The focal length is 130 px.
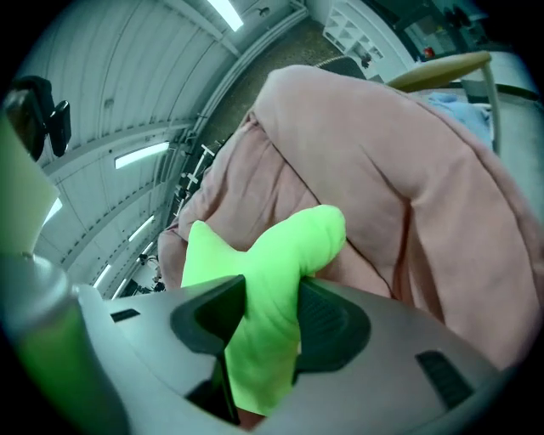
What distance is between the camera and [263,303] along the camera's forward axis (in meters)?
0.07

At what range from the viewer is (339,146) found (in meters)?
0.14

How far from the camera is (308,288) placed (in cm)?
7.0

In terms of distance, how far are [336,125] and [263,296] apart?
194 millimetres

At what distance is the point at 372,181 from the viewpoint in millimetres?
130

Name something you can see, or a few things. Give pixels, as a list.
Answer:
- green cloth (263, 332)

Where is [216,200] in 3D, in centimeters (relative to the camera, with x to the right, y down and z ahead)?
(-12.3, -3.2, 26.8)

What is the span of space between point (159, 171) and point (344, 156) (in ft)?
13.79

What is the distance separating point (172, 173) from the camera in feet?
10.62

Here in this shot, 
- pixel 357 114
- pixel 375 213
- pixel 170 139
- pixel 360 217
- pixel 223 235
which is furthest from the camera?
pixel 170 139

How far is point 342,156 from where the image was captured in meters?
0.14

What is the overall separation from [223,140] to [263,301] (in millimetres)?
3731

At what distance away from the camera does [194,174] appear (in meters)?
2.97

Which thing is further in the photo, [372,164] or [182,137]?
[182,137]

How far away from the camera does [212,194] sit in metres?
0.26

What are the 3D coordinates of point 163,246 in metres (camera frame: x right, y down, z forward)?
(-0.345, 0.103, 0.330)

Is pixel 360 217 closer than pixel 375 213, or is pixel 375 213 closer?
pixel 375 213

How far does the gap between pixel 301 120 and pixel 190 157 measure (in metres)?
4.34
